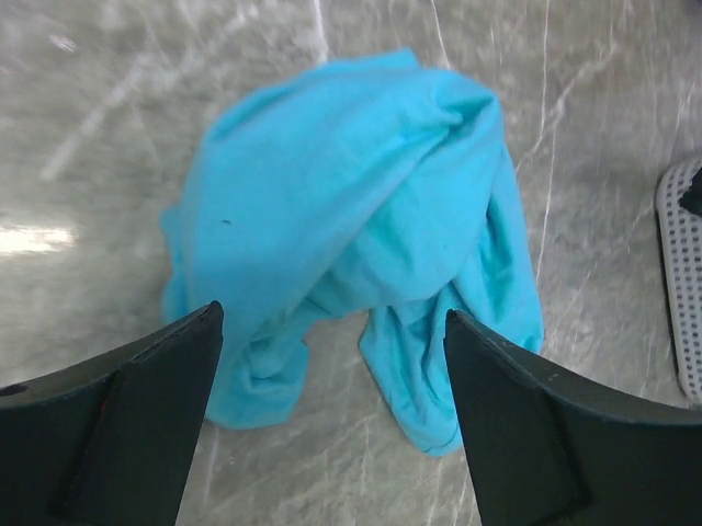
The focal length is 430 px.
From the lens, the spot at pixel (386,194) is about two hundred eighteen millimetres away.
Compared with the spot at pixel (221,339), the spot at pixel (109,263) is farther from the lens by sixty-three millimetres.
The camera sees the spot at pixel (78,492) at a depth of seventy-three millimetres.
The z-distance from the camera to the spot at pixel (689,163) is four hundred ninety-seven millimetres.
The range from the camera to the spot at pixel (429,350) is two hundred seventy-nine millimetres.
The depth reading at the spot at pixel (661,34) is five hundred forty millimetres.
